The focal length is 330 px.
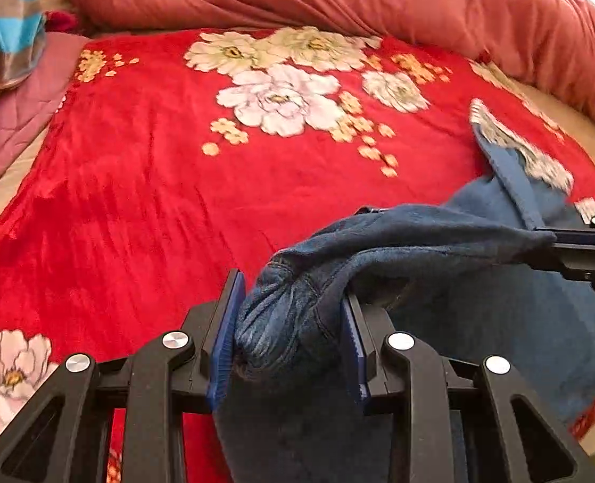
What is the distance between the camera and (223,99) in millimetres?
371

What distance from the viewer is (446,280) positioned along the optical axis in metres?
0.13

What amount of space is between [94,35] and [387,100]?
594 millimetres

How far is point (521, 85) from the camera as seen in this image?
1.983 ft

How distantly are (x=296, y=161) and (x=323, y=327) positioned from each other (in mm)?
237

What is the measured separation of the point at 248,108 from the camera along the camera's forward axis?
1.192ft

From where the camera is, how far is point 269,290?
4.42 inches

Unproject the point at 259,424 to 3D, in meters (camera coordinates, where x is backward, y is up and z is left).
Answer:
(-0.150, -0.095, 0.018)

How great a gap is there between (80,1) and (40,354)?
2.172 feet

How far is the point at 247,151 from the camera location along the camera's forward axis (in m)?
0.32

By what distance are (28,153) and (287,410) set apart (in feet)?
1.37

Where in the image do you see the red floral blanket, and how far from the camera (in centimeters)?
(138, 192), 27.0 centimeters

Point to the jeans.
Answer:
(472, 287)

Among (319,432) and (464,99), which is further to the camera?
(464,99)

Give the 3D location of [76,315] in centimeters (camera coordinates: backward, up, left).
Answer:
(-19.6, -5.9, 16.0)

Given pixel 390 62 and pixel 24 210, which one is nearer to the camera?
pixel 24 210

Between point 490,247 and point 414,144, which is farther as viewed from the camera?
point 414,144

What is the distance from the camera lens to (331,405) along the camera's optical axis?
14.9 centimetres

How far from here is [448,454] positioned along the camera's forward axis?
4.7cm
